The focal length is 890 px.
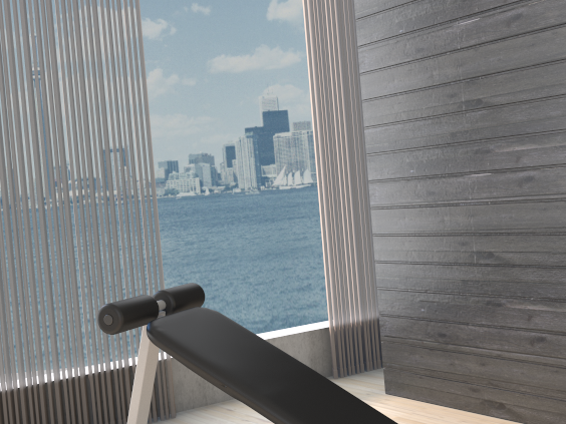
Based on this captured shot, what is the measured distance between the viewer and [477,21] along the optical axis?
3.55 m

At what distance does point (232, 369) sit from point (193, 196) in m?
31.1

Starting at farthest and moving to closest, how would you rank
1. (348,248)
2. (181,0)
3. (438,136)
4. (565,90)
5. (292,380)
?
(181,0)
(348,248)
(438,136)
(565,90)
(292,380)

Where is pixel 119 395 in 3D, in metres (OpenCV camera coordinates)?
(-0.74, 0.83, 4.03)

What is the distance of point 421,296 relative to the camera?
3946mm

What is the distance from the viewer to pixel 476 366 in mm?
3707

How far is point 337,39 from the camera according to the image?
474 cm

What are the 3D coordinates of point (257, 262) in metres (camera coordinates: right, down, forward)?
(-0.96, 1.89, 33.40)

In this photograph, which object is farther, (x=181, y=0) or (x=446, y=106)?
(x=181, y=0)

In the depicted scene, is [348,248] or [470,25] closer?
[470,25]

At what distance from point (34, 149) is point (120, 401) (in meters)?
1.19

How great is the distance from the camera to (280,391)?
2.26 metres

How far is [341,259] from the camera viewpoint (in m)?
4.66

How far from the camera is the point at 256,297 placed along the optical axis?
3343 centimetres

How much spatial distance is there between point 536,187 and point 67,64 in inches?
79.7

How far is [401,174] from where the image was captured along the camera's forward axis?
13.1 feet

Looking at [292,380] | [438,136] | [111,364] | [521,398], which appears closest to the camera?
[292,380]

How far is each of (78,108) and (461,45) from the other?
165cm

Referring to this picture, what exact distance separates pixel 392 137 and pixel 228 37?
98.2 ft

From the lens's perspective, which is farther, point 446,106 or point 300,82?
point 300,82

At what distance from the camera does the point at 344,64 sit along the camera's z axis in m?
4.70

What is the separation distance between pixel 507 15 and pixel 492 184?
0.66 meters

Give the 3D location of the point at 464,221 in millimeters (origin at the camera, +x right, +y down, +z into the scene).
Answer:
(753, 38, 3695)
